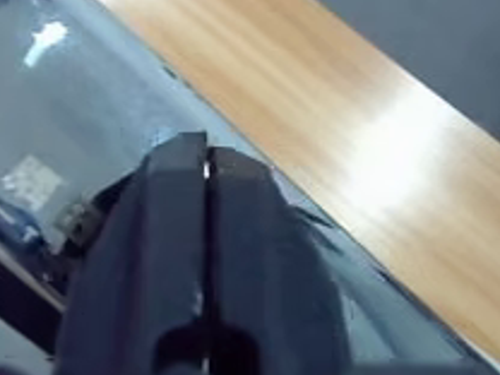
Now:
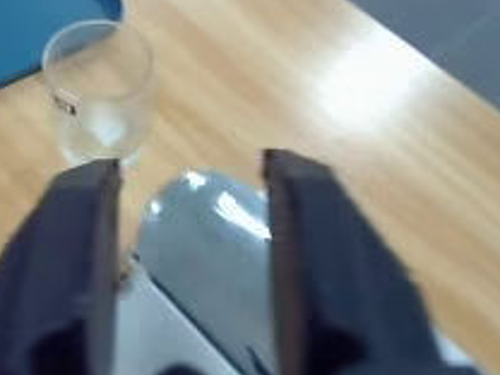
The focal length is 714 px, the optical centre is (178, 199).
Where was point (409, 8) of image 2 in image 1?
out of view
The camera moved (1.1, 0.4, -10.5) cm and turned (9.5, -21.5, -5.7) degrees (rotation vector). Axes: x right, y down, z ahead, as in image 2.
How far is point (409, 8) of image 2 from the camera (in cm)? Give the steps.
In image 1: out of view, so can't triangulate
Estimated depth ≈ 174.1 cm
